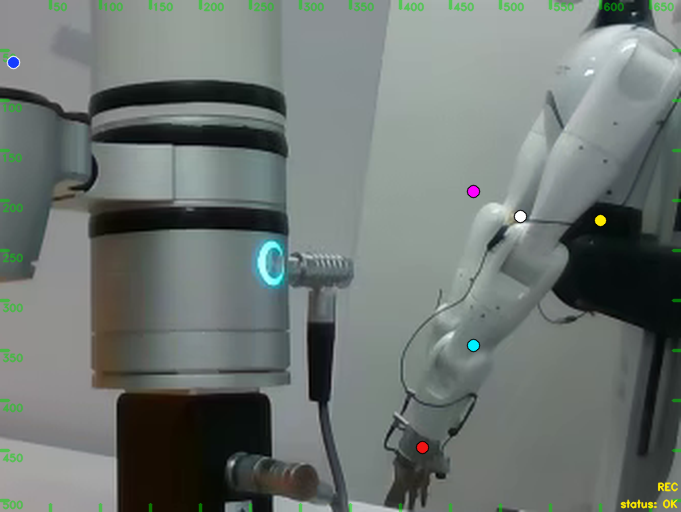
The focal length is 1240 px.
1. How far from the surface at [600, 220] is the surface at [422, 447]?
46 cm
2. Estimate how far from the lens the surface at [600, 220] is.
205 cm
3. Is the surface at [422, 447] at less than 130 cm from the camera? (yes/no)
No
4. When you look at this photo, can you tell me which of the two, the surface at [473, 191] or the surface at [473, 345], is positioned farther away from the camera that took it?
The surface at [473, 191]
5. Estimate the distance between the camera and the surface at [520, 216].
215 cm
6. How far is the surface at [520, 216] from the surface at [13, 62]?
143 cm
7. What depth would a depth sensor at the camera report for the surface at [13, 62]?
82 cm
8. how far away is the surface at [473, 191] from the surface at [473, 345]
79 cm
